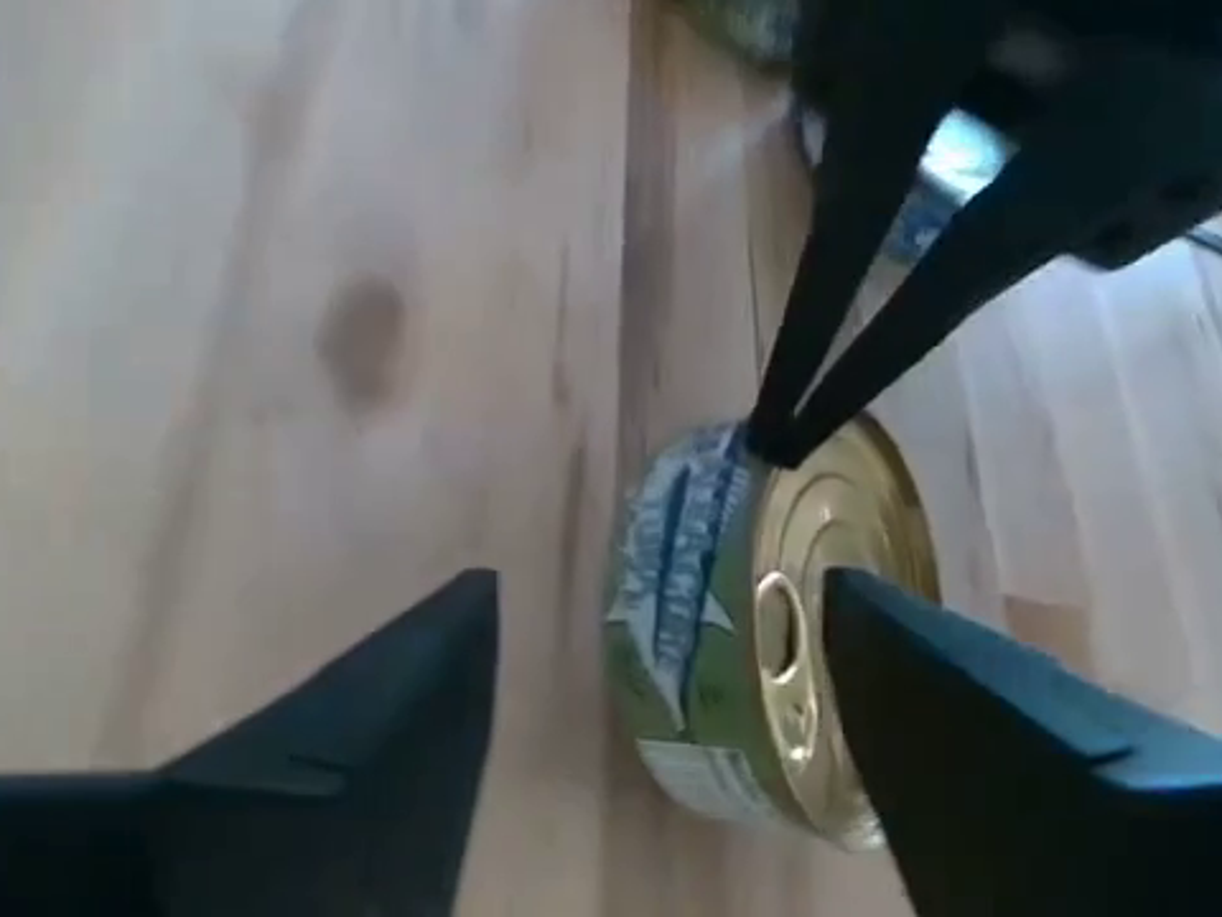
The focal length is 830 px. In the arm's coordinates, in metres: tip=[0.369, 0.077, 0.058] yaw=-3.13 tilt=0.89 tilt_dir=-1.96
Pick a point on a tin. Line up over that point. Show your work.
Tin: pixel (767, 648)
Going straight down, the gripper lands at: (492, 689)
Gap right in the picture ≈ 0.029 m
Gap up in the picture ≈ 0.001 m
Picture right, in the arm's axes = (cos(yaw), sin(yaw)) = (cos(-3.13), sin(-3.13)) = (-1.000, -0.012)
Picture up, in the arm's axes = (-sin(yaw), cos(yaw)) = (0.012, -1.000)
Move = gap right × picture right + gap up × picture up = 0.029 × (-1.000, -0.012) + 0.001 × (0.012, -1.000) = (-0.029, -0.001) m
Goal = tip + move = (0.369, 0.077) + (-0.029, -0.001) = (0.340, 0.076) m
Length of the move = √((-0.029)² + (-0.001)²) = 0.029 m
Lined up before the move (within 0.02 m)? 0.029 ≥ 0.02, so no
